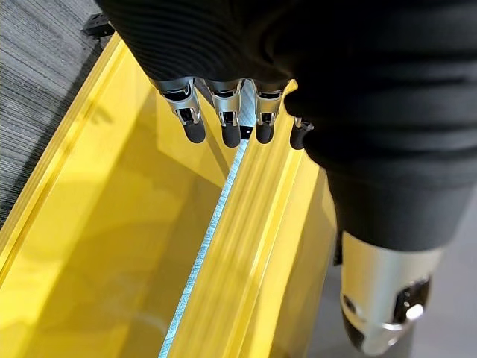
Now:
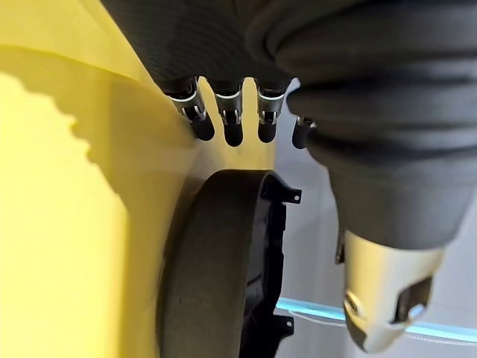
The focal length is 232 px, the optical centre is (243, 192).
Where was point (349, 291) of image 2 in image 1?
on the gripper
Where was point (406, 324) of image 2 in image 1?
on the gripper
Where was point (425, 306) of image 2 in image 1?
on the gripper
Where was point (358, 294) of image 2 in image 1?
on the gripper
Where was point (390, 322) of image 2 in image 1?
on the gripper
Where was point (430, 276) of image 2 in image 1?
on the gripper
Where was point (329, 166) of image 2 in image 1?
on the gripper
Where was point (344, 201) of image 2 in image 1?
on the gripper
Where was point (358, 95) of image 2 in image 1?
on the gripper
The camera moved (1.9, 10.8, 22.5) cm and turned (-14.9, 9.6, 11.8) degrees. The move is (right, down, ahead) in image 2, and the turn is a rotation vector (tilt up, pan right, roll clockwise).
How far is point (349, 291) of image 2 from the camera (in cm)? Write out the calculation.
Same point in image 1: it moves with the camera, so can't triangulate
Estimated depth ≈ 7.7 cm
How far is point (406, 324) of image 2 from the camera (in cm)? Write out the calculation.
Same point in image 1: it moves with the camera, so can't triangulate
Estimated depth ≈ 7.3 cm
